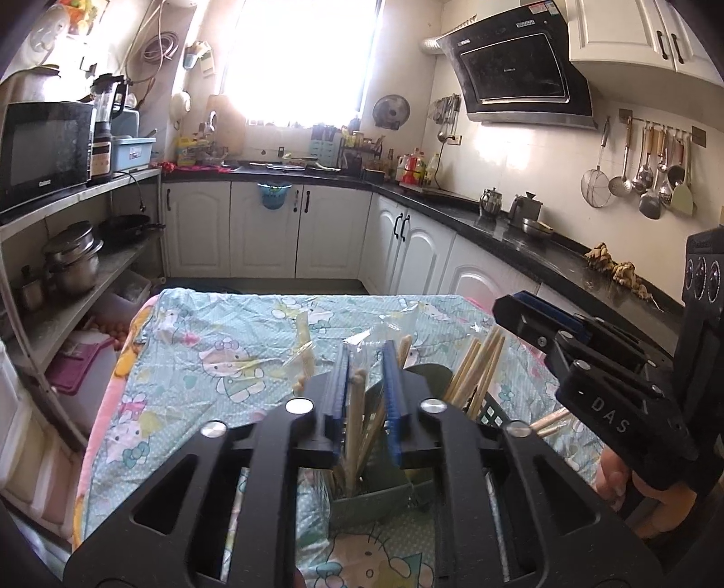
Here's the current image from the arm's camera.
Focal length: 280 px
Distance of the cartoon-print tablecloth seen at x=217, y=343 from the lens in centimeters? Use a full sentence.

Along the camera's viewing axis, the cartoon-print tablecloth seen at x=217, y=343 is 40.6 cm out.

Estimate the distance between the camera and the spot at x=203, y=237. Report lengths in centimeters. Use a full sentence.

The camera sees the spot at x=203, y=237 at a depth of 141.0 cm.

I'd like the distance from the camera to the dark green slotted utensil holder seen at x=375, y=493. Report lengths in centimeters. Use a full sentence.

The dark green slotted utensil holder seen at x=375, y=493 has a depth from the camera of 15.5 cm.

